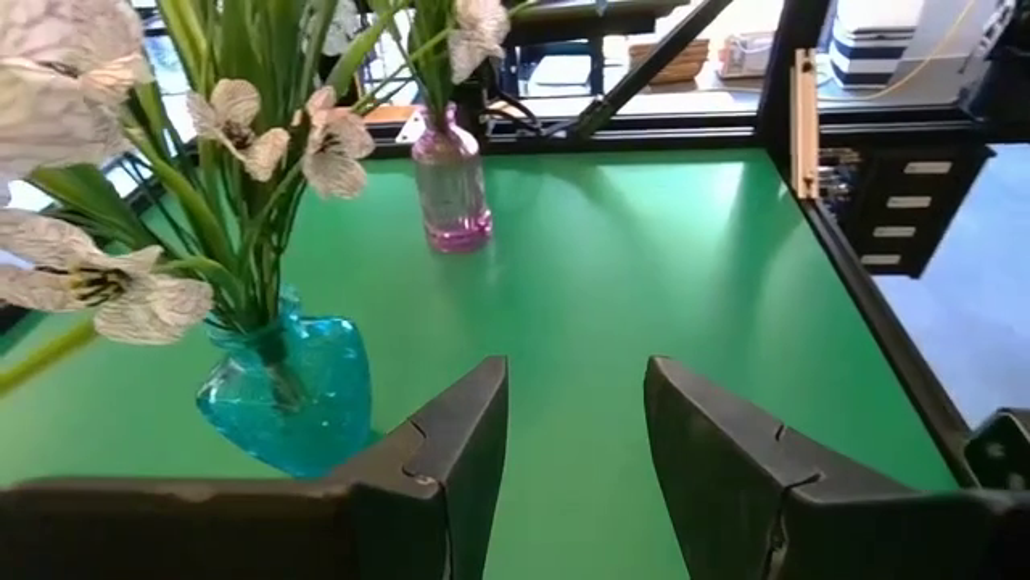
For a 4 centimetres opening, is the teal vase at pixel x=284, y=397 narrow enough?
=> nope
Looking at this photo, what's the depth of the teal vase at pixel x=284, y=397? Reply in plain English.
=> Roughly 27.4 centimetres.
